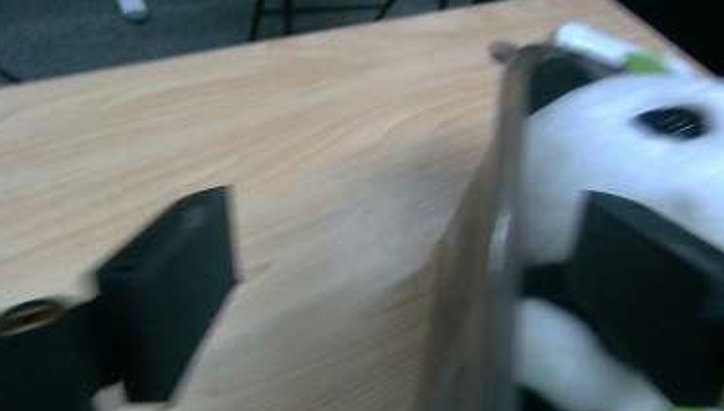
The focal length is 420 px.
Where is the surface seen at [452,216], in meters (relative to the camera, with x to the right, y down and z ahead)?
(0.064, 0.007, 0.296)

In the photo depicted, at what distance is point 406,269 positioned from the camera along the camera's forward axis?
26.7cm

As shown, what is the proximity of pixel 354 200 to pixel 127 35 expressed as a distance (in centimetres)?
127.9

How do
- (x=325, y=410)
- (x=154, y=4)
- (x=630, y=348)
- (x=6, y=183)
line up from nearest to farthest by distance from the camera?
(x=630, y=348), (x=325, y=410), (x=6, y=183), (x=154, y=4)

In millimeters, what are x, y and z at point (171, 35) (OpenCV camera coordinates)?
(-585, -524, 1272)

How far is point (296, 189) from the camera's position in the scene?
28.5 cm

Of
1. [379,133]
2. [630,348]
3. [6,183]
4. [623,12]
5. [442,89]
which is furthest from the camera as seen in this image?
[623,12]

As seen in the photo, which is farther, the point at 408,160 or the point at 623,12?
the point at 623,12

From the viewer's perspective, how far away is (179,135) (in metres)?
0.29

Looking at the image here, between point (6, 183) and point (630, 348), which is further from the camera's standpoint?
point (6, 183)

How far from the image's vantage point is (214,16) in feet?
4.46

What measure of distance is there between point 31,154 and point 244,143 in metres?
0.13

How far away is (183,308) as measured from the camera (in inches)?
2.85

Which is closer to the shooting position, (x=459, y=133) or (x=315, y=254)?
(x=315, y=254)

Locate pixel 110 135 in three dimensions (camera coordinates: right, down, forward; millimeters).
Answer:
(-170, -47, 280)

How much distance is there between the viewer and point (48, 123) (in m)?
0.28

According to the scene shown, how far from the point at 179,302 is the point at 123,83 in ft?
0.98

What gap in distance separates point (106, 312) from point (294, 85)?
11.92 inches

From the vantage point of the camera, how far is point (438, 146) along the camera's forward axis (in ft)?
1.10

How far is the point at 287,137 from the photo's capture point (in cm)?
30.8

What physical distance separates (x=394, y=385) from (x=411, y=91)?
244 mm

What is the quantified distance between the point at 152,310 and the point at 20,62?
1419 millimetres

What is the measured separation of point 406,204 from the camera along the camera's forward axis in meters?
0.30
